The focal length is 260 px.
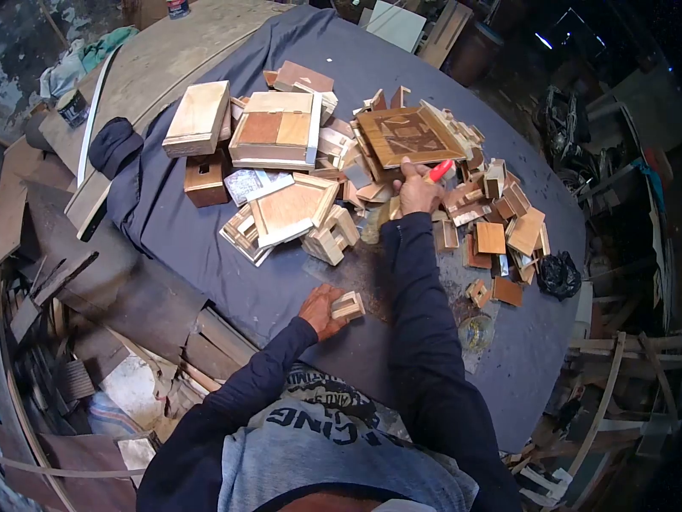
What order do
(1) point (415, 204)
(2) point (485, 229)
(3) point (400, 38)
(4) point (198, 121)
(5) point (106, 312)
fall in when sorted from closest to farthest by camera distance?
(1) point (415, 204), (4) point (198, 121), (2) point (485, 229), (5) point (106, 312), (3) point (400, 38)

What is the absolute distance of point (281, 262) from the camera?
56.5cm

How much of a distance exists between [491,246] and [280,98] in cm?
63.6

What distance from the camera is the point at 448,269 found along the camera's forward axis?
26.31 inches

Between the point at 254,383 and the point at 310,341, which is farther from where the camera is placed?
the point at 310,341

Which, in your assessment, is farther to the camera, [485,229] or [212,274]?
[485,229]

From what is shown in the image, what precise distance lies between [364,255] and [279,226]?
0.227 meters

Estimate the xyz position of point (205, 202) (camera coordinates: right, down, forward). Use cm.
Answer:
(-29.4, -11.8, 50.9)

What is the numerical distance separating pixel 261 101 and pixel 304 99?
99 mm

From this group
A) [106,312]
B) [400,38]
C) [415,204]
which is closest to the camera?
[415,204]

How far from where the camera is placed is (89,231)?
1.454 feet

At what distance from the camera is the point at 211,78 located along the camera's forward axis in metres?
0.585

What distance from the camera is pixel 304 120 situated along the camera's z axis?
0.490m

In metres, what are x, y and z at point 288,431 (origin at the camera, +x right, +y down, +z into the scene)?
(-0.053, 0.190, 0.233)

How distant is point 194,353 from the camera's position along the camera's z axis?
989 mm

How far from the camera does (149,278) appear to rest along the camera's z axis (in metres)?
0.845

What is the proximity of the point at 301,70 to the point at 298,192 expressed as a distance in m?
0.435

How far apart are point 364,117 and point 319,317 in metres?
0.407

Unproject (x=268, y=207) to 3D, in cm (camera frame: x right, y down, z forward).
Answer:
(-14.4, -9.7, 50.5)

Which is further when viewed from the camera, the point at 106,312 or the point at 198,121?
the point at 106,312

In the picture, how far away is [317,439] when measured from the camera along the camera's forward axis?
8.80 inches

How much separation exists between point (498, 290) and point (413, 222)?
0.492 m

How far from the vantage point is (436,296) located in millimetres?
346
